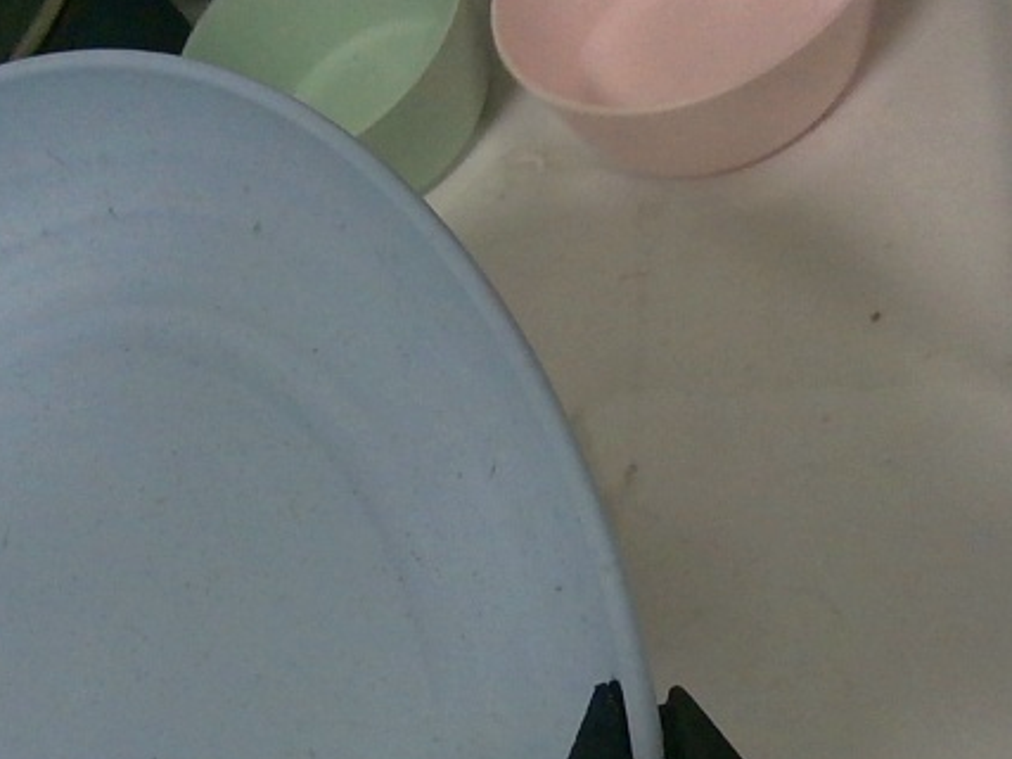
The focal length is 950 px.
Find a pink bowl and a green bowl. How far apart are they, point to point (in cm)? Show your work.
Pink bowl: at (688, 17), depth ≈ 30.7 cm
Green bowl: at (359, 32), depth ≈ 35.8 cm
Offset across the image ≈ 11.9 cm
Depth offset = 35.8 - 30.7 = 5.1 cm
Total distance = √(offset across the image² + depth offset²) = √(11.9² + 5.1²) = 12.9 cm
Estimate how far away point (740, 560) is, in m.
0.241
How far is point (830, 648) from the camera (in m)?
0.223
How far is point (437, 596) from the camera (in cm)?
12.2
